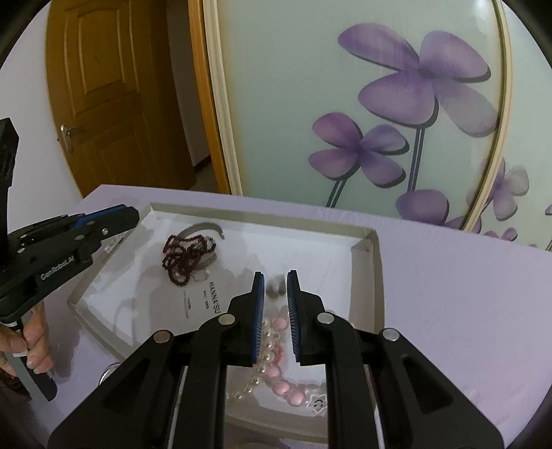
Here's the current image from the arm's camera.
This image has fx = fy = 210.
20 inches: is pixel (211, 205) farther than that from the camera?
no

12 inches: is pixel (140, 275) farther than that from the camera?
no

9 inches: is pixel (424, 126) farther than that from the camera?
yes

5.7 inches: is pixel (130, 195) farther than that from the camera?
yes

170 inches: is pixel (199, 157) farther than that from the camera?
no

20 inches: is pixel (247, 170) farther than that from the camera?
yes

